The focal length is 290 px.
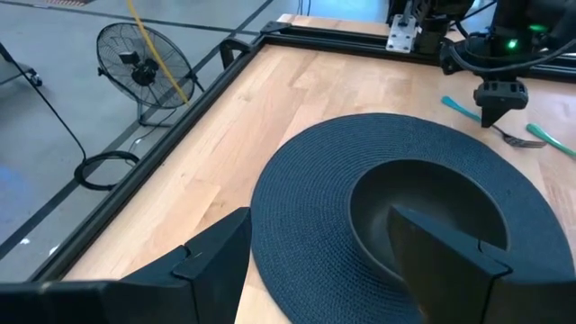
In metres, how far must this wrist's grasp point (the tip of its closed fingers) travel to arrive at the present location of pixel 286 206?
0.276

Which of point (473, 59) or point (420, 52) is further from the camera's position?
point (420, 52)

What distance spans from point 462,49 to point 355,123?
193 millimetres

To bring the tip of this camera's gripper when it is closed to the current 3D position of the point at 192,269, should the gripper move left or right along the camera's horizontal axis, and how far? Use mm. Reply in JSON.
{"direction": "left", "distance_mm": 31}

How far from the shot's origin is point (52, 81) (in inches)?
90.62

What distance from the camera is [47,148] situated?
1.763 meters

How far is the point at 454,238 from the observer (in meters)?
0.075

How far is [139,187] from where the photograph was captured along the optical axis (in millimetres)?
419

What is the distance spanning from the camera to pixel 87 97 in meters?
2.129

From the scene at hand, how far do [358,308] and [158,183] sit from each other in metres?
0.315

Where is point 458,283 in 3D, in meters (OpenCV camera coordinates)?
(0.039, 0.028, 0.067)

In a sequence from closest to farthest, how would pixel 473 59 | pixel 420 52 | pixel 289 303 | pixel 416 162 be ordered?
1. pixel 289 303
2. pixel 416 162
3. pixel 473 59
4. pixel 420 52

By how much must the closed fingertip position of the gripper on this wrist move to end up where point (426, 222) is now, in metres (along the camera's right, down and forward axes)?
(0.031, -0.002, -0.022)

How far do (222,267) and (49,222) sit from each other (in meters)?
1.775

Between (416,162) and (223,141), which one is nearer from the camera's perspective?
(416,162)

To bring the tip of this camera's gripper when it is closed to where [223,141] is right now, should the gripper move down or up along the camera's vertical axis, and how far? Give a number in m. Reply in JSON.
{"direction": "up", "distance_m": 0.057}

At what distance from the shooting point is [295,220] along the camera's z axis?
1.209 ft

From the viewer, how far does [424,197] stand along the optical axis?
0.338 meters

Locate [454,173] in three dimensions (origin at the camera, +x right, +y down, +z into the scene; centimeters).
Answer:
(17.7, 0.9, 31.3)

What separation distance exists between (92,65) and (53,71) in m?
0.308

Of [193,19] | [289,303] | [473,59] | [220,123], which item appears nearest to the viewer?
[289,303]

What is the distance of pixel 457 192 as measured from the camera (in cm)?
31.5

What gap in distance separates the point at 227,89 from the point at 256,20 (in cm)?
270.4

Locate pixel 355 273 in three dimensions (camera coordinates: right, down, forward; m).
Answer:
(0.071, 0.119, 0.320)

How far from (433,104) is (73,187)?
69.66 inches

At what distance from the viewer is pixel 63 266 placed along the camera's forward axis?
33.4 cm

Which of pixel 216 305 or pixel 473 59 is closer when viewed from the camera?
pixel 216 305
